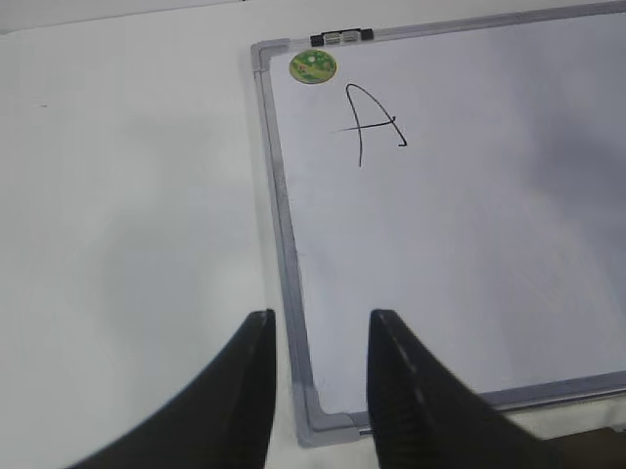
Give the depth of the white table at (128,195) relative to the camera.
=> 0.492 metres
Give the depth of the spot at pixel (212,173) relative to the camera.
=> 0.502 metres
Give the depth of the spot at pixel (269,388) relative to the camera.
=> 0.105 metres
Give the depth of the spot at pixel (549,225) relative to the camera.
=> 0.460 metres
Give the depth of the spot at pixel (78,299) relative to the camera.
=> 0.441 metres
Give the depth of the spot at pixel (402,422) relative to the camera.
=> 0.083 metres
